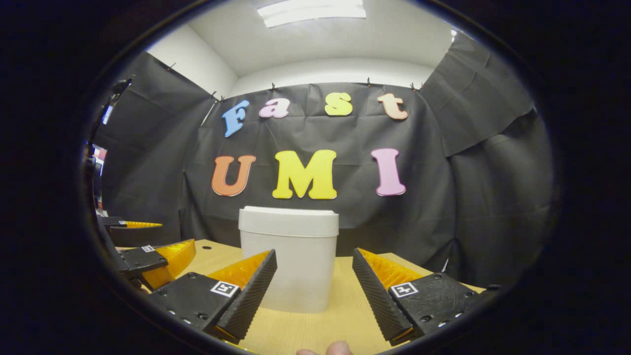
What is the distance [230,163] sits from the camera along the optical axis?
943mm

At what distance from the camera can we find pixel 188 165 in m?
0.918

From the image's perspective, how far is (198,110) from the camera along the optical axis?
0.942 meters

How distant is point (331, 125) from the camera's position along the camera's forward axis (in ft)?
3.073

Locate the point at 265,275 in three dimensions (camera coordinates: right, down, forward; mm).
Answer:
(-46, 92, 110)

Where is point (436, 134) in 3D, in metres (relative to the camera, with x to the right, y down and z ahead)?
(0.796, -0.371, 0.791)

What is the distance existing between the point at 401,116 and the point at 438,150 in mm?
354

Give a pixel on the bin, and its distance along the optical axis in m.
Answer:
(289, 259), 0.258 m

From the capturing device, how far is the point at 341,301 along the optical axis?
0.331 metres

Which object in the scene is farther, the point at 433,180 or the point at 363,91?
the point at 363,91

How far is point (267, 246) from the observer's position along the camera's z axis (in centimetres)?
25.8

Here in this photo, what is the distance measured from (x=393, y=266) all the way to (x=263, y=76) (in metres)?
2.455

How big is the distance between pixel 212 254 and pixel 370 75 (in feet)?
7.655

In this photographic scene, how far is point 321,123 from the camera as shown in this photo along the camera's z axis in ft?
3.110

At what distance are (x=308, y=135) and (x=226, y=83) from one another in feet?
6.038

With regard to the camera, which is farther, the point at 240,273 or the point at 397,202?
the point at 397,202

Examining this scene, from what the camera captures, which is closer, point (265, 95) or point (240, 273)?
point (240, 273)

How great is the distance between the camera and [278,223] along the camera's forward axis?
0.878 ft
